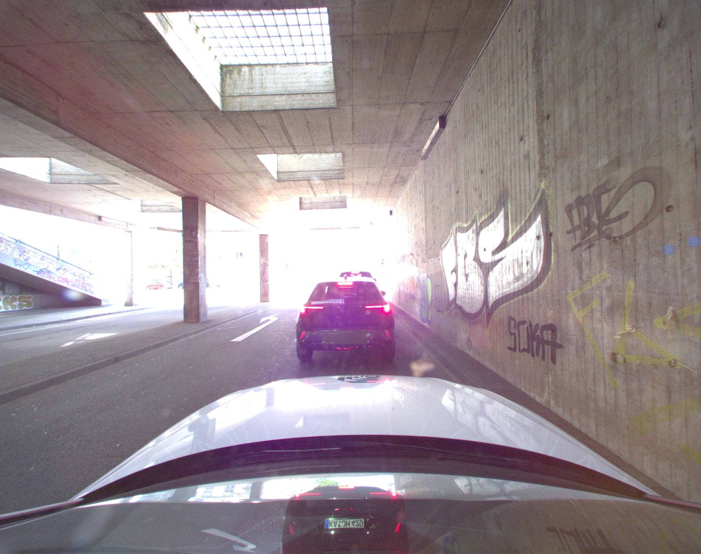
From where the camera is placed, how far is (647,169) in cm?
183

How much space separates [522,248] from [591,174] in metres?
1.05

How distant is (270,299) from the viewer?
15676 millimetres

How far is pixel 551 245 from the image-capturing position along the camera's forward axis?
8.94ft

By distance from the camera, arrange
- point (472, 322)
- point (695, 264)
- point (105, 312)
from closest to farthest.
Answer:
point (695, 264) < point (472, 322) < point (105, 312)

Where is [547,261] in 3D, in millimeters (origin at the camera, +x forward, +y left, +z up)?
(2776, -2034, 145)

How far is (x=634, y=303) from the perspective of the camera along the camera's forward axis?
193cm

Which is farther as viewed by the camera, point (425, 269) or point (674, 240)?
point (425, 269)

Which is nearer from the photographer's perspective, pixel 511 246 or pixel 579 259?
pixel 579 259

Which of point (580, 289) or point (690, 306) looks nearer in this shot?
point (690, 306)

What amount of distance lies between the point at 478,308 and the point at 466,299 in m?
0.49

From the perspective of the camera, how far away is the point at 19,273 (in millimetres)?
12154

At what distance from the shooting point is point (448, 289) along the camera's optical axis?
5.68m

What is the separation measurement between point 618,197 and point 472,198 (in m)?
2.55

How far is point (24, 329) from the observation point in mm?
9151

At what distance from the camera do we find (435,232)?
657 cm

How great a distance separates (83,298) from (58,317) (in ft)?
15.4

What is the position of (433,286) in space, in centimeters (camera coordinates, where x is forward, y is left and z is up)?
(675, -202, -27)

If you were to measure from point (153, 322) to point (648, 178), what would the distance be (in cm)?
1218

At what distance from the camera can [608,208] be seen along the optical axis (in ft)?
6.88

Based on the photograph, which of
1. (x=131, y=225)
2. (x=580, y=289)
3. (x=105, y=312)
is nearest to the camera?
(x=580, y=289)

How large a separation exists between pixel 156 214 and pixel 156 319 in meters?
6.04

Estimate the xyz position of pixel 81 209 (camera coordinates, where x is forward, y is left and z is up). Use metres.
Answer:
(12.22, 12.74, 3.02)
